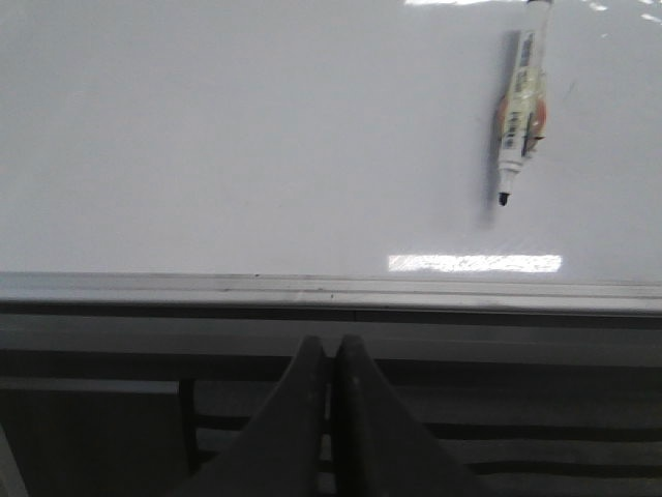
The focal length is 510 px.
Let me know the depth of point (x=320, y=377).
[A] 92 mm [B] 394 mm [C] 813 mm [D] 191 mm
[A]
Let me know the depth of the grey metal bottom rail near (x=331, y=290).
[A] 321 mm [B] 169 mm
[A]
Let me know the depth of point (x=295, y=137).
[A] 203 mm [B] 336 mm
[B]
